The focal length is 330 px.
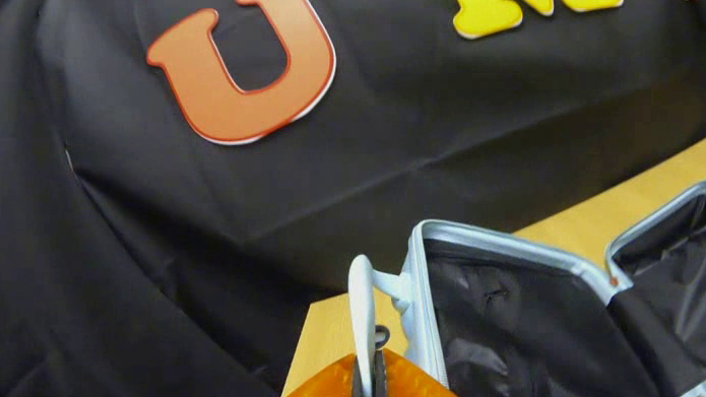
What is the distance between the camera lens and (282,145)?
42.7 cm

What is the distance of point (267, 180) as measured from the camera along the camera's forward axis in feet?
1.459

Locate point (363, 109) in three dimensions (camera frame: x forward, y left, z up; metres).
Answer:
(0.399, -0.012, 0.131)

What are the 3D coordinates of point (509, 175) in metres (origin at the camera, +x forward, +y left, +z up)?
(0.408, -0.216, 0.039)

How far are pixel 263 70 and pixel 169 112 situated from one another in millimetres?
173

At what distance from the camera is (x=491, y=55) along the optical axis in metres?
0.352

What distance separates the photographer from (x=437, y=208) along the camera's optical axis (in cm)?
43.5

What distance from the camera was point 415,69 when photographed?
1.224ft

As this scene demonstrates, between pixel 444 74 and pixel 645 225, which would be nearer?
pixel 645 225

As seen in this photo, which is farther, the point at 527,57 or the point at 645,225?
the point at 527,57

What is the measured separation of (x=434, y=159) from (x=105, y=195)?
556mm

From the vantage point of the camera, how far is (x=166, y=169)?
1.472 ft

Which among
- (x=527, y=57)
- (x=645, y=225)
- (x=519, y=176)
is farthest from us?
(x=519, y=176)

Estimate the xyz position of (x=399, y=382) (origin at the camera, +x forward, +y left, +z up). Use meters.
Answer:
(0.104, -0.017, -0.080)

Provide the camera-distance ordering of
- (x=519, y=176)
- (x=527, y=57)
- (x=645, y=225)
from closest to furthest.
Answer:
(x=645, y=225), (x=527, y=57), (x=519, y=176)

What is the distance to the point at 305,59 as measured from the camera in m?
0.385

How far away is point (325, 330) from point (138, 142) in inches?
17.83

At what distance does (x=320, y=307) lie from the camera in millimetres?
507

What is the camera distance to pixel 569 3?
30.0cm

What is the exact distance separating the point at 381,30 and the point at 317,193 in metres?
0.264

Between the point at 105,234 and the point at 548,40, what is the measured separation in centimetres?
77.2

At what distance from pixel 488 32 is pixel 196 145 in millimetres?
446

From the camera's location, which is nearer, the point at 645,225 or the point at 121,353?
the point at 645,225
